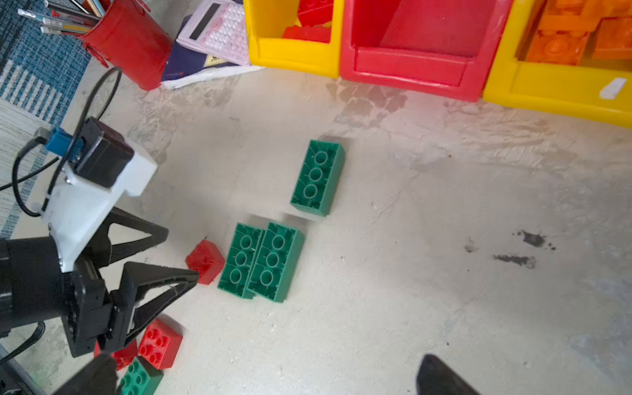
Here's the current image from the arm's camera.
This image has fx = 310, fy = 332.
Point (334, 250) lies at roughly 28.6 cm from the camera.
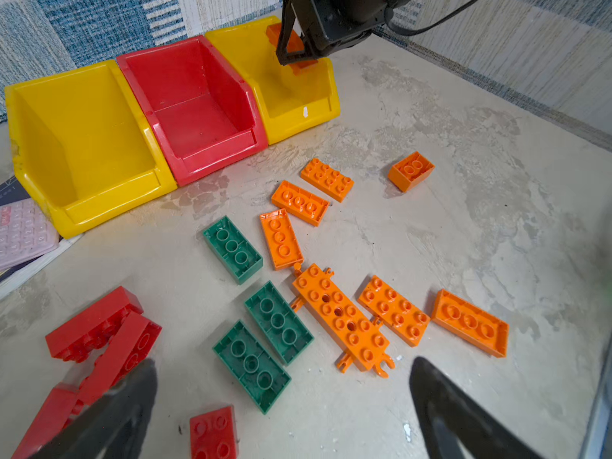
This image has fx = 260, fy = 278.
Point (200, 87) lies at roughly 38.6 cm from the camera.
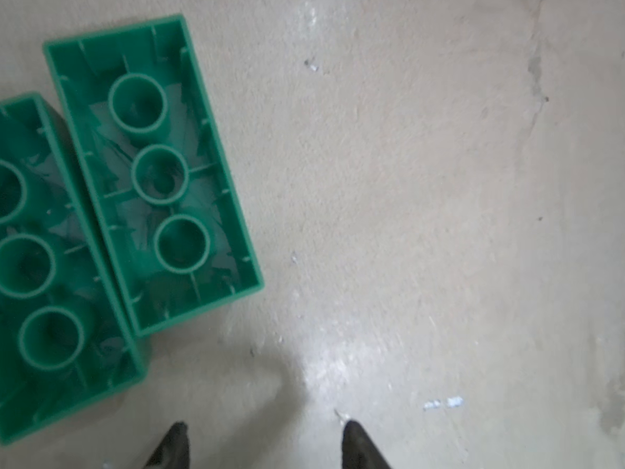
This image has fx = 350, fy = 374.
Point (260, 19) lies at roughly 11.0 cm from the camera.
